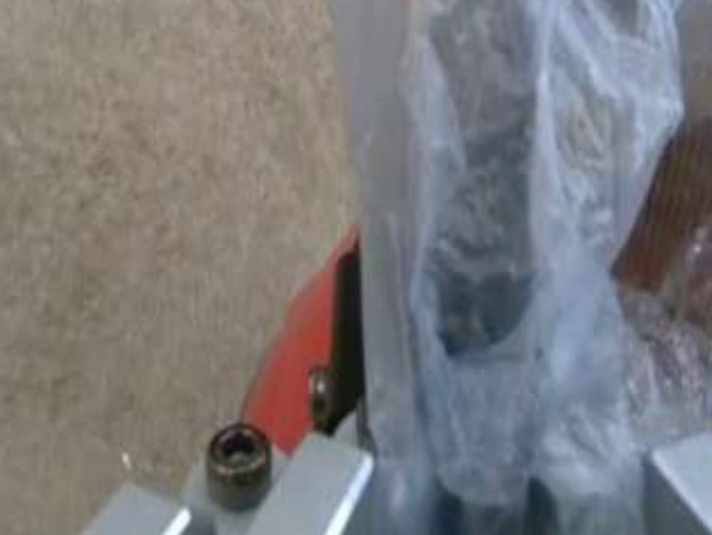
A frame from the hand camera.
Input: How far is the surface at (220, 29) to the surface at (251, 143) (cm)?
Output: Going straight from the surface at (220, 29) to the surface at (251, 143) covers 7.0 cm.
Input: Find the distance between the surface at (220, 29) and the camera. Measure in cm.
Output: The camera sees the surface at (220, 29) at a depth of 50.0 cm.
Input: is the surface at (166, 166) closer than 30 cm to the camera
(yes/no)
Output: No.
